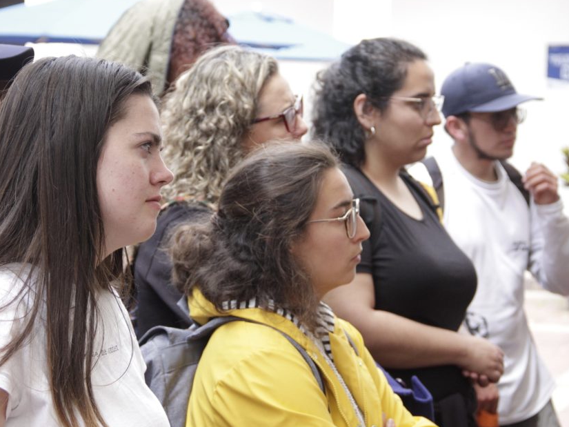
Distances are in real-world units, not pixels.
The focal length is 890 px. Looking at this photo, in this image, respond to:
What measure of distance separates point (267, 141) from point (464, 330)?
109 centimetres

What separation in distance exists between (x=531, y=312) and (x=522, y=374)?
6845mm

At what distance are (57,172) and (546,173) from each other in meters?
2.58

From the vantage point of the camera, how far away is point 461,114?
3.91m

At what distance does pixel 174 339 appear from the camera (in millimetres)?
2266

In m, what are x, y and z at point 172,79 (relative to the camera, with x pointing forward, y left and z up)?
(3.55, 0.44, 0.53)

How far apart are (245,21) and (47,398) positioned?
671 cm

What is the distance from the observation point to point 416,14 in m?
13.3

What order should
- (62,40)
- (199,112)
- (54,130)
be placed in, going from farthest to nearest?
(62,40) > (199,112) > (54,130)

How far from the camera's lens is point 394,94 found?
3211 mm

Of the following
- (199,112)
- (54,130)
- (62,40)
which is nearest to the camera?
(54,130)

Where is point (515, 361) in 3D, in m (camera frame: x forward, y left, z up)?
(3.50, -0.90, -0.58)

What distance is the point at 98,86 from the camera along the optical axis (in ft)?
5.31

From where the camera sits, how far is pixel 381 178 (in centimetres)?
316

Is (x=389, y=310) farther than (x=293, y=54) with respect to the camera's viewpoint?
No

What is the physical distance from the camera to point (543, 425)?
3.53 m

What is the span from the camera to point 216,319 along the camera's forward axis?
226cm

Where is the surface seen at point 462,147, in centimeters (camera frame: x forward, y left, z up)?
(383, -76, 28)

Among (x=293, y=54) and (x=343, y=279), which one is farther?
(x=293, y=54)

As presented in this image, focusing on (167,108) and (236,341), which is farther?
(167,108)

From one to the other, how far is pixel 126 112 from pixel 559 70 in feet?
39.2

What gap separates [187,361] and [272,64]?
1.13 m

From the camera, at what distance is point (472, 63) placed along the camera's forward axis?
4.16 m
